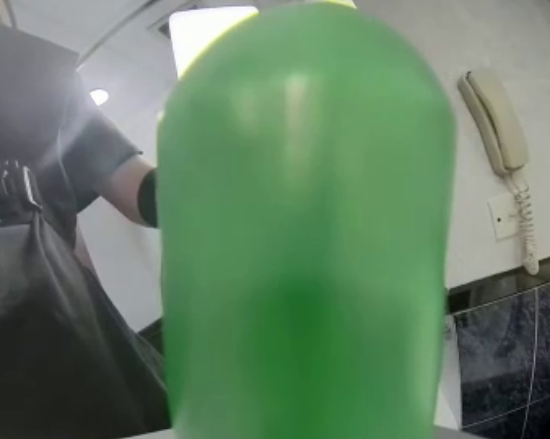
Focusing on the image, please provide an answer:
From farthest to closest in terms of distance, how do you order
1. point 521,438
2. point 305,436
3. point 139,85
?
point 139,85 > point 521,438 > point 305,436

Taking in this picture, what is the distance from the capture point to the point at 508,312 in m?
0.393

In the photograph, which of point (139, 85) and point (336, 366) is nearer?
point (336, 366)

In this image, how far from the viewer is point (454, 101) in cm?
43.0

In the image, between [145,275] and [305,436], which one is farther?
[145,275]

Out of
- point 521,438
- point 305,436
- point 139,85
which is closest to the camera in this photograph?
point 305,436

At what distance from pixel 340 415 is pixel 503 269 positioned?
0.616 metres

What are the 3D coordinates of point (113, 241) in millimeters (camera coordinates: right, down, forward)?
(-1093, 100, 1554)

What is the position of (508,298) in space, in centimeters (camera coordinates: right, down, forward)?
(53.7, 15.2, 39.4)

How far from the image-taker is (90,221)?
156.9cm

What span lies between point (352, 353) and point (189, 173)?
0.162 ft

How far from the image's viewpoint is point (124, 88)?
1.457 meters

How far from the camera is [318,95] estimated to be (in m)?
0.045

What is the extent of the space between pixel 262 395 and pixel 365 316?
0.024 metres

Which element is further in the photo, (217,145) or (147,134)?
(147,134)

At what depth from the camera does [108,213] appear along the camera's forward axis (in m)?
1.554

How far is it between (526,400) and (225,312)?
92.9 centimetres

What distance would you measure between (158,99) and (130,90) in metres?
0.246

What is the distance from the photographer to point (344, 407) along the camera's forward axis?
0.114ft

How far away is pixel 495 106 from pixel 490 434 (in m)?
0.910

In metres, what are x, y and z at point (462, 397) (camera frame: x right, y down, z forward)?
(0.500, 0.453, 0.419)

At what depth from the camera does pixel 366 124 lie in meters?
0.045

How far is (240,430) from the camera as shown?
0.123ft
